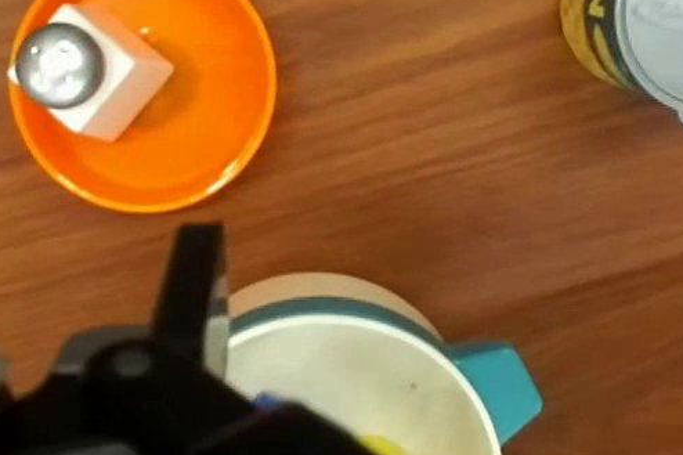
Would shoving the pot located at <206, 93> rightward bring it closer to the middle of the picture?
Yes
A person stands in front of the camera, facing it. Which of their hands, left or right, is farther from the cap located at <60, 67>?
Left
